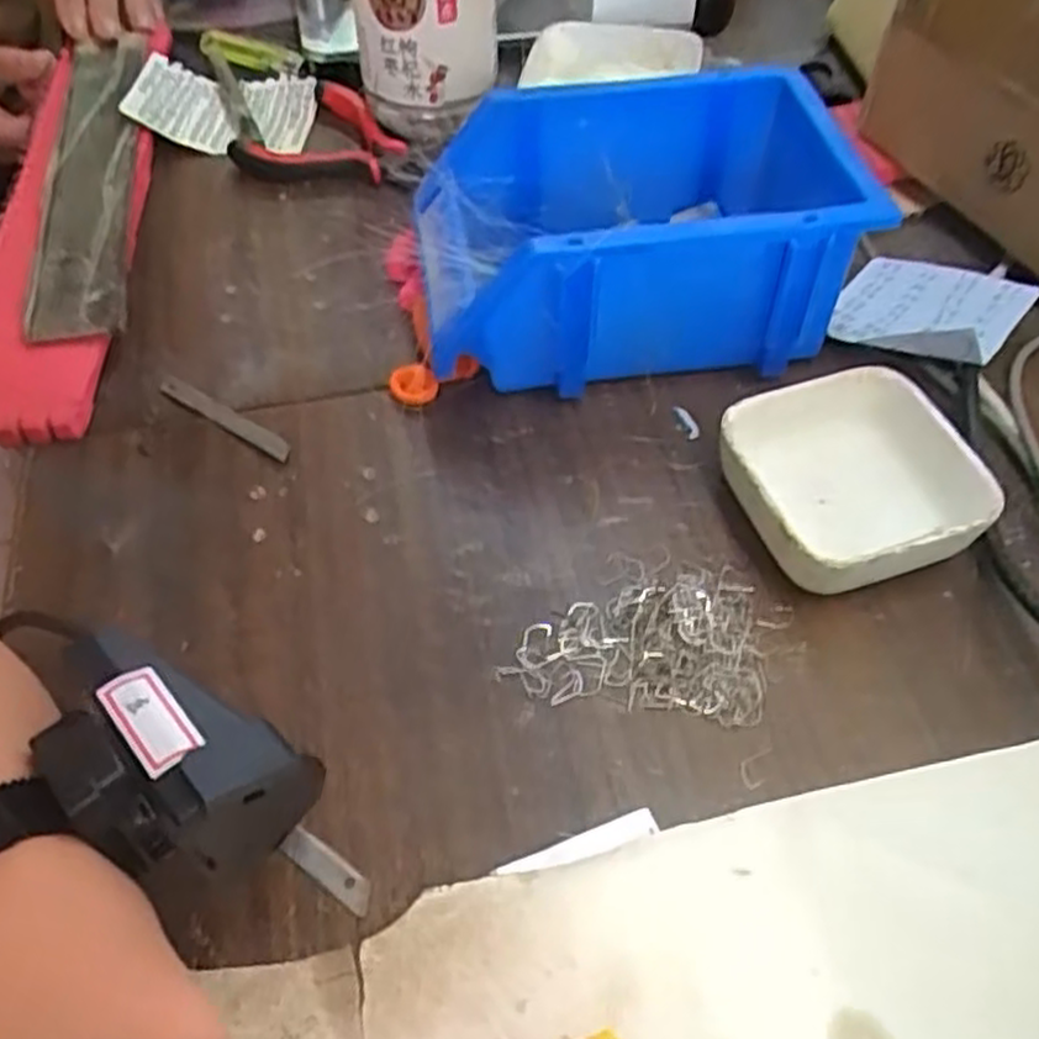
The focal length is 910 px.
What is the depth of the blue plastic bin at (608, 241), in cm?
40.5
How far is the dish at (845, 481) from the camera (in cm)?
34.8
